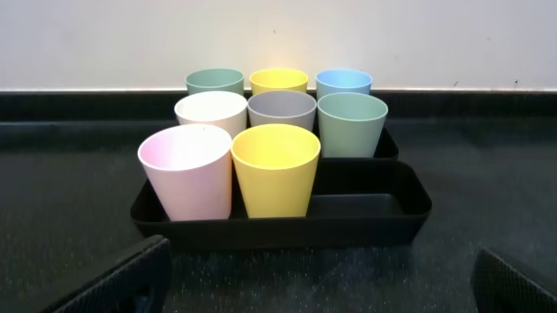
Looking through the camera, how would the green cup at pixel (350,111) have to move, left/right, up/down and forward/back, to end up at the pink cup at pixel (183,154)? Answer in inches. Round it. Use signs: + is right and down and forward. Answer: (-7, +2, -3)
Would you say the pink cup at pixel (183,154) is narrower than 2 inches? Reply YES or NO. Answer: NO
From the camera's view, to reach the pink cup at pixel (183,154), which way must the black tray at pixel (369,205) travel horizontally? Answer: left
With respect to the pink cup at pixel (183,154), is the yellow cup at pixel (275,150) on the right or the left as seen in the photo? Answer: right
Can you tell me if the yellow cup at pixel (275,150) is too wide for a gripper that opens to 2 inches? Reply YES or NO. Answer: YES
Is the green cup at pixel (350,111) narrow enough to fit between gripper fingers that open to 5 inches? Reply YES or NO. Answer: YES
Up or down in the image: which way must the black tray at pixel (369,205) move to reach the pink cup at pixel (183,154)? Answer: up
For reaching the black tray at pixel (369,205), does the yellow cup at pixel (275,150) go up or down in the picture? Answer: down
